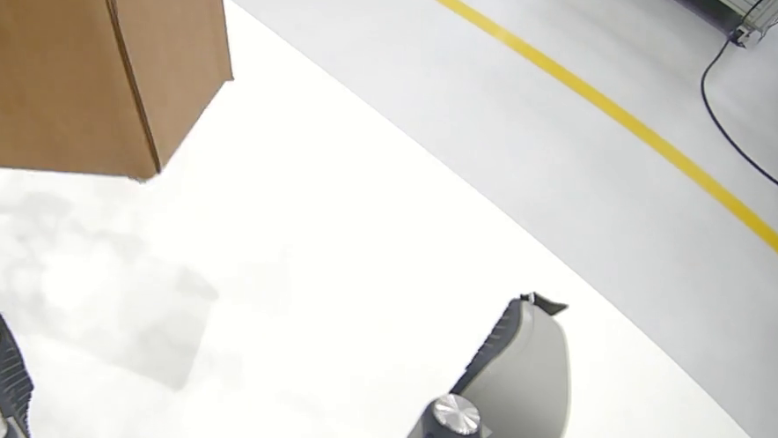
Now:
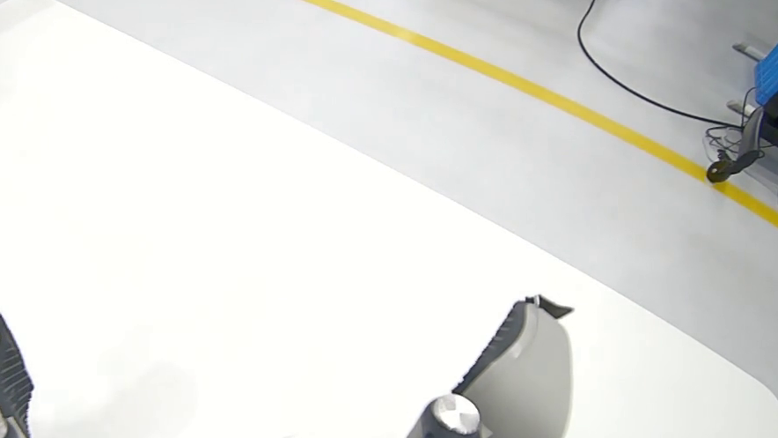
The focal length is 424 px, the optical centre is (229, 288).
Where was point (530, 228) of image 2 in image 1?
[610, 286]
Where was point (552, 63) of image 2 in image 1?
[668, 107]
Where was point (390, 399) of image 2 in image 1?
out of view
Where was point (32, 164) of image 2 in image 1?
hidden
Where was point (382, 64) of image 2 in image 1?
[485, 73]
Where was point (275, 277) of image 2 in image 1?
[377, 336]
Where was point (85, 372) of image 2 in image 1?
[158, 405]
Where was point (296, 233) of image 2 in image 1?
[407, 287]
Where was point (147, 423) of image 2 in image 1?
out of view
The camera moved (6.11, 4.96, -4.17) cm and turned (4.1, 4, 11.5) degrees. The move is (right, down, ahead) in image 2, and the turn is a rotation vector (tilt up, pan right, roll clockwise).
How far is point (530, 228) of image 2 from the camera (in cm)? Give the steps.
Match in image 1: (610, 286)
Lens distortion: too large to triangulate
Depth ≈ 120.0 cm
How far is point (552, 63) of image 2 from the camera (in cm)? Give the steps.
Match in image 1: (668, 107)
Lens distortion: too large to triangulate
Depth ≈ 166.0 cm
